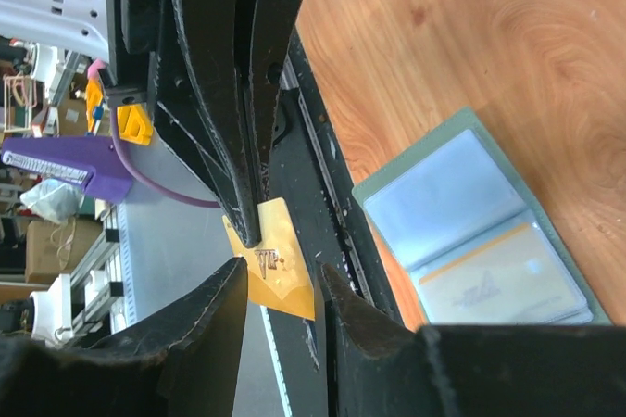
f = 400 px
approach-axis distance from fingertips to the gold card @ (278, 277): 0.6 in
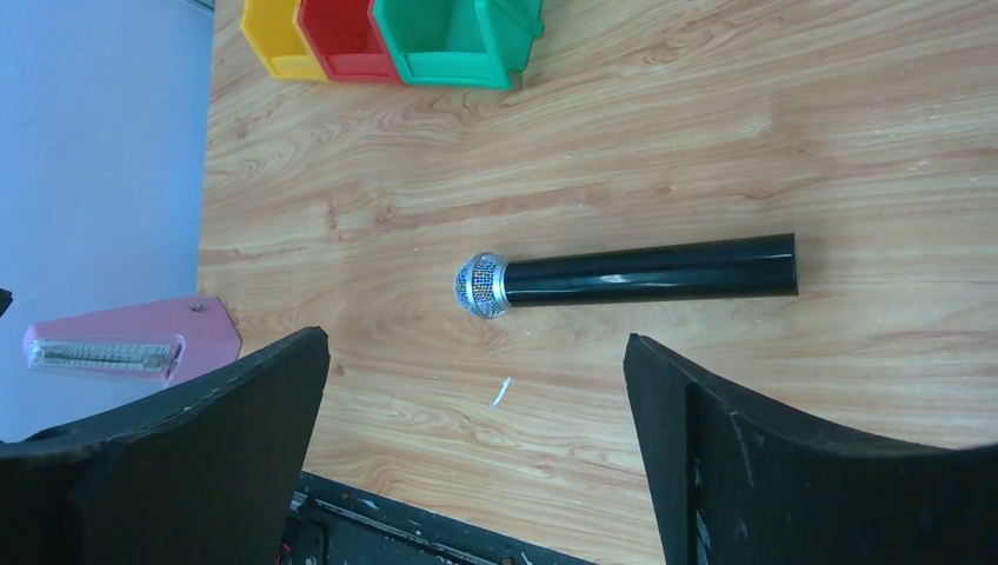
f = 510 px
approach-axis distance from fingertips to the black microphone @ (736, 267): 4.1 in
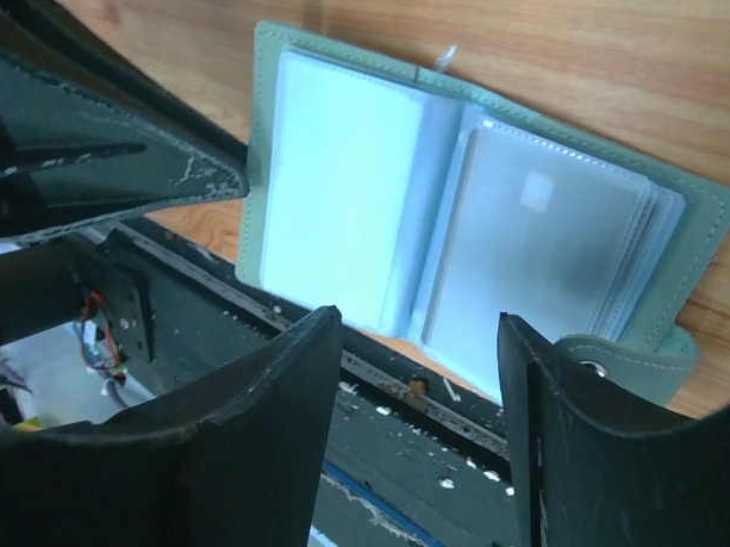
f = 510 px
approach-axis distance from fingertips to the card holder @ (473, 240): 1.1 in
